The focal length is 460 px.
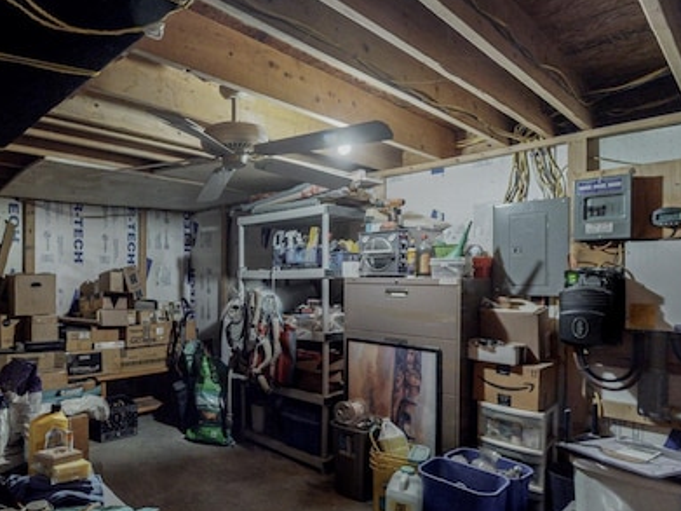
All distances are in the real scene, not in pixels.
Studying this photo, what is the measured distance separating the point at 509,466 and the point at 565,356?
2.55 ft

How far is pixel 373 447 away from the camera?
303 cm

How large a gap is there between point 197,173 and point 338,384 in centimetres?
204

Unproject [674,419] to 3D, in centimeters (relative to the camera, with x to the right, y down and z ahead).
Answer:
(166, 85, 271)

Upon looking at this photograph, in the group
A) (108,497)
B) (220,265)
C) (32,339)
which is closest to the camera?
(108,497)

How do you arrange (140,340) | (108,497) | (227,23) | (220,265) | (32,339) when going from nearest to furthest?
(108,497)
(227,23)
(32,339)
(140,340)
(220,265)

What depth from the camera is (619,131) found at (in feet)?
9.99

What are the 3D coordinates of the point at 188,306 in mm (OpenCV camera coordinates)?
(-1894, 630, 5482)

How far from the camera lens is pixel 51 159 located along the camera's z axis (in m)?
2.94

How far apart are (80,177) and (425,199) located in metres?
2.75

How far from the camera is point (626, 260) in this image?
2.79 meters

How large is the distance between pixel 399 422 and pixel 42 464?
7.45ft

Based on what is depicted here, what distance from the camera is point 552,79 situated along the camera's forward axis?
259 centimetres

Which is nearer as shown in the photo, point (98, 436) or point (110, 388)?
point (98, 436)

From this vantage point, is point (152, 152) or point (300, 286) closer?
point (152, 152)

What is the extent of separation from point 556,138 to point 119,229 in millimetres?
4167

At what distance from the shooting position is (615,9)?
2.24 metres

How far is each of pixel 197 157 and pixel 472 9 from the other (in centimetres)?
187

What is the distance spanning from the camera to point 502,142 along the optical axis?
3.41 meters

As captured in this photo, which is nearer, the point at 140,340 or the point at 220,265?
the point at 140,340

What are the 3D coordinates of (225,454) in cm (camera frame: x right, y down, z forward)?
(-97, 166, 369)

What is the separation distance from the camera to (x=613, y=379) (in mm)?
2825

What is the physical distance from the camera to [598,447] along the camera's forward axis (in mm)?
2339
